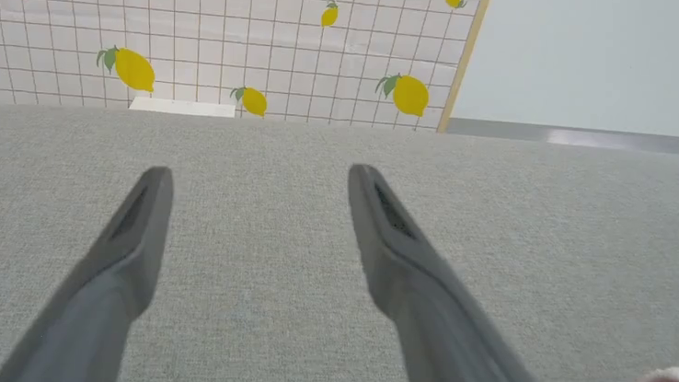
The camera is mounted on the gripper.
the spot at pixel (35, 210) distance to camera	27.7 centimetres
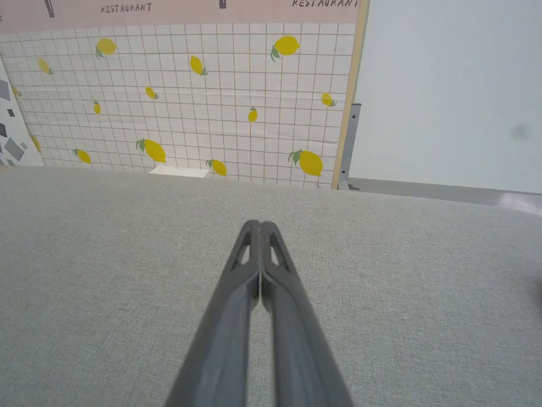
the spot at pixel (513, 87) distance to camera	91.2 centimetres
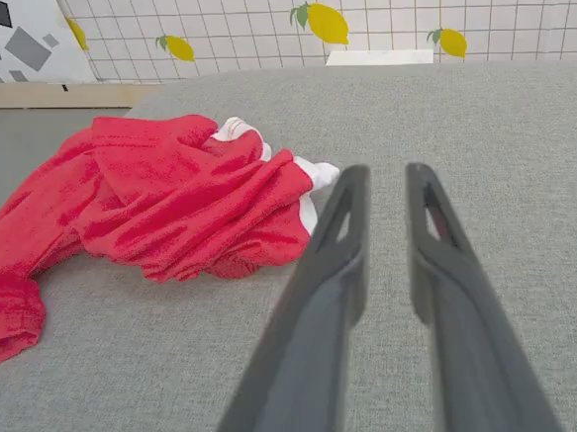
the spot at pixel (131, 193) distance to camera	29.7 centimetres
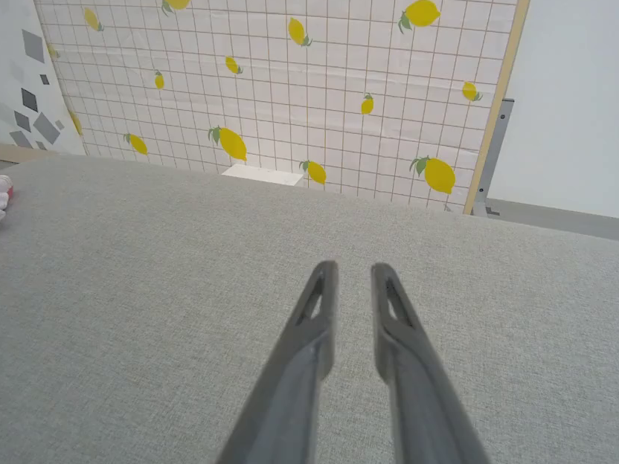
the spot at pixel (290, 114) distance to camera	97.4 centimetres
